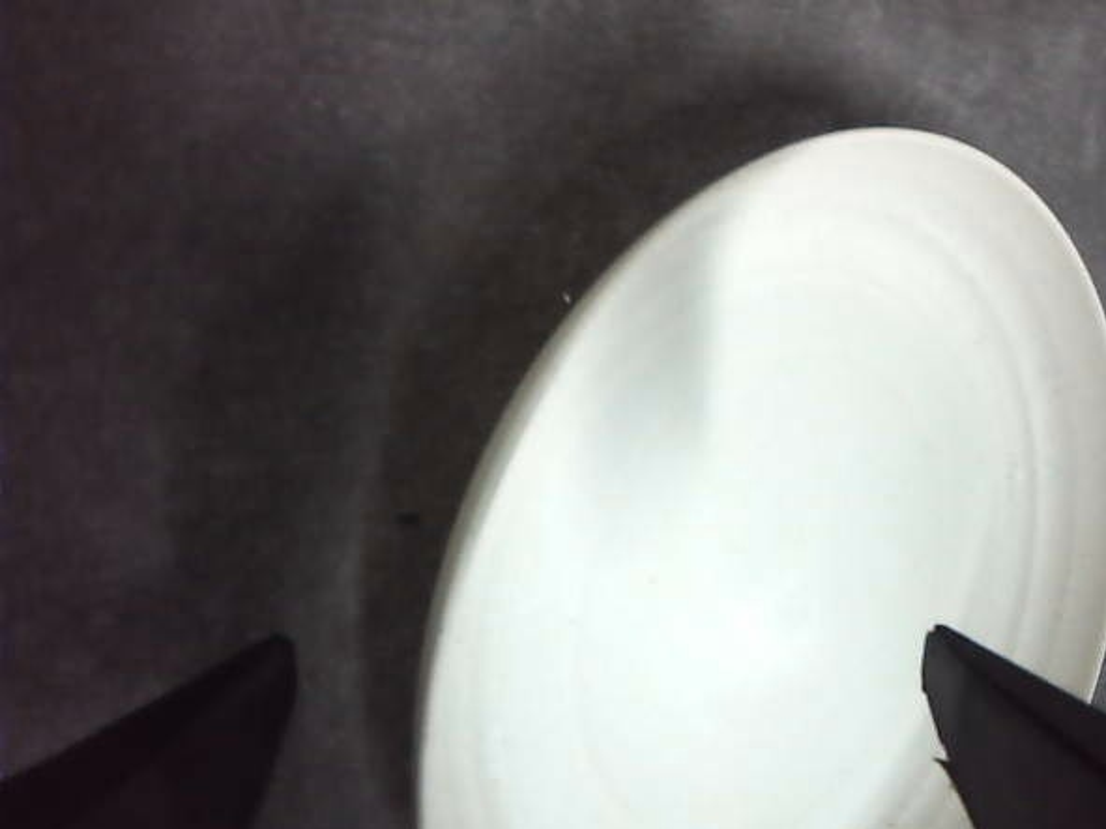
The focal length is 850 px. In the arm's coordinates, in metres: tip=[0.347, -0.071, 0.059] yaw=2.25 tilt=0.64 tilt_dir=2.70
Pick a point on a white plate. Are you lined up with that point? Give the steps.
White plate: pixel (820, 429)
Spot straight below the gripper: (525, 607)
Error right in the picture ≈ 0.076 m
Error up in the picture ≈ 0.027 m
Picture right, in the arm's axes = (cos(yaw), sin(yaw)) = (cos(2.25), sin(2.25)) = (-0.628, 0.778)
Picture up, in the arm's axes = (-sin(yaw), cos(yaw)) = (-0.778, -0.628)
Move = error right · picture right + error up · picture up = 0.076 · (-0.628, 0.778) + 0.027 · (-0.778, -0.628) = (-0.069, 0.042) m
New position = tip + move = (0.347, -0.071) + (-0.069, 0.042) = (0.278, -0.029) m
Distance to move = √((-0.069)² + 0.042²) = 0.081 m
Lined up (within 0.02 m)? 0.081 ≥ 0.02, so no
